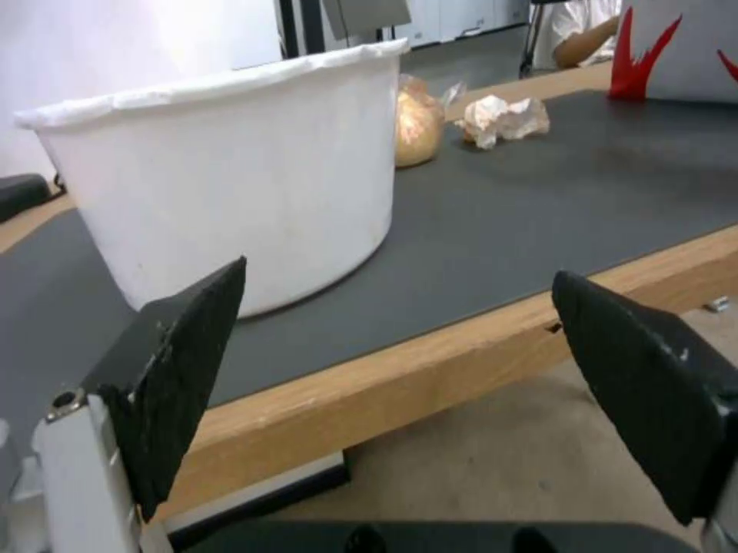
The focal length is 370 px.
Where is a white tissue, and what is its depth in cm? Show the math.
Position in the image: (490, 120)
Edges: (464, 129), (544, 106)
Apparent size = sqrt((544 - 464)^2 + (129 - 106)^2) = 83 px
Actual size ≈ 8.6 cm
Distance = focal length * actual size / apparent size = 370 * 8.6 / 83 = 38.3 cm
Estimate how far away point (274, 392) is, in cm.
15.5
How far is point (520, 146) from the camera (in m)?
0.38
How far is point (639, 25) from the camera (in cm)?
45.2
